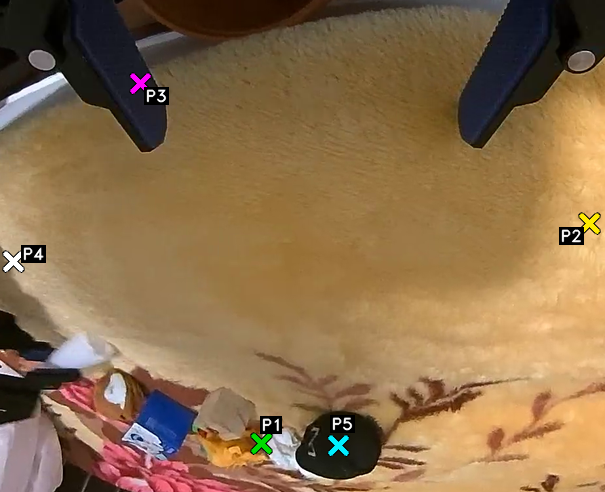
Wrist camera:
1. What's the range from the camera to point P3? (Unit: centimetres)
It's roughly 9.4 centimetres from the lens.
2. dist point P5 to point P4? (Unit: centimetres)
It comes to 27.3 centimetres.
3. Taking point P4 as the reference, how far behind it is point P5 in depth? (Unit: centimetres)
Something like 4.7 centimetres.
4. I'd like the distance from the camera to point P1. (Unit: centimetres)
It's roughly 37.2 centimetres from the lens.
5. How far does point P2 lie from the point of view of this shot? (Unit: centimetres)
Somewhere near 11.6 centimetres.
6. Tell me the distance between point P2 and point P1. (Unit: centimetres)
My estimate is 35.8 centimetres.
